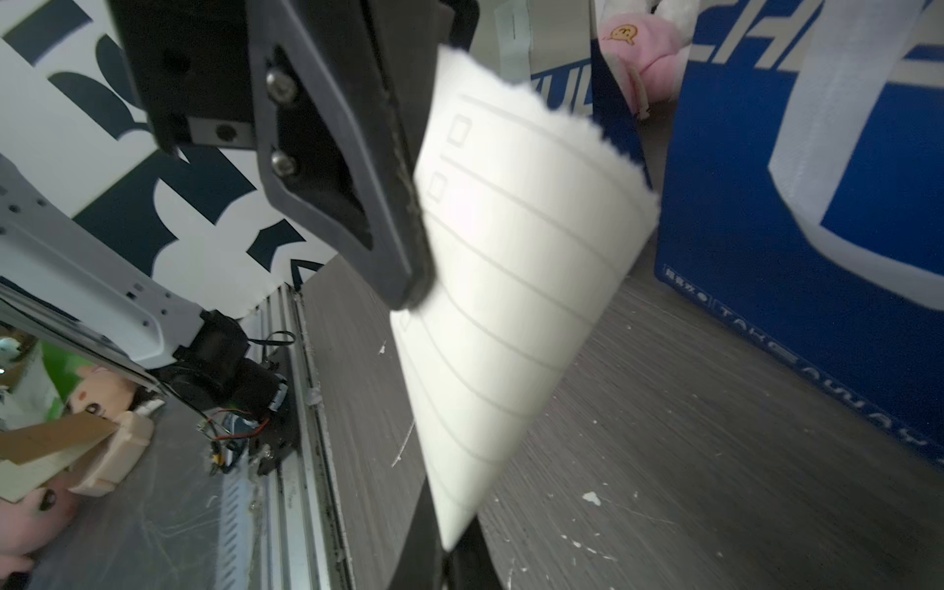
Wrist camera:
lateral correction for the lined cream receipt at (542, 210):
right
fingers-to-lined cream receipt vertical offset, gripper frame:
up 0.077 m
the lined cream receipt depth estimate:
0.050 m
